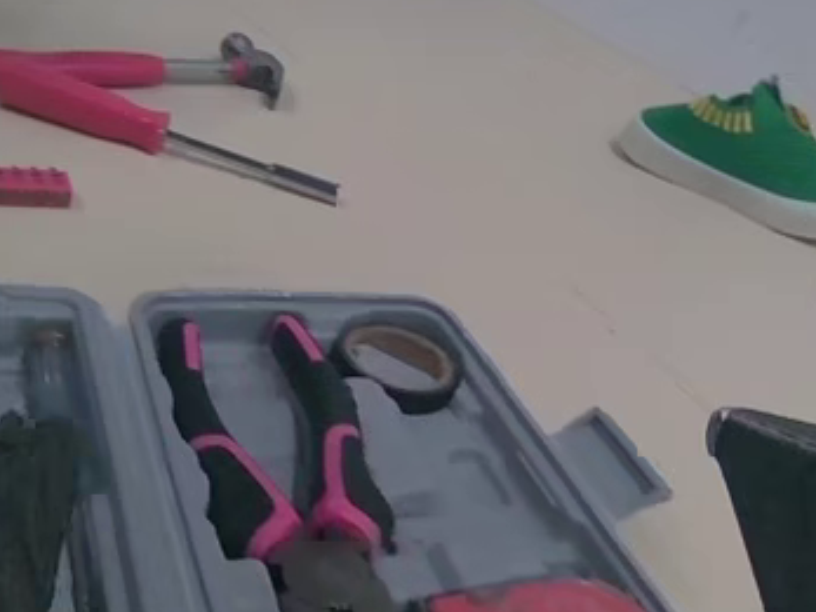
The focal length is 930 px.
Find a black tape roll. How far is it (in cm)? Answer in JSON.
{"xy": [375, 349], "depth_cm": 33.3}
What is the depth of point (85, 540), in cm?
22.5
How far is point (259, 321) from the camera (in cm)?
32.4
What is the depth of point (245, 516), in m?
0.241
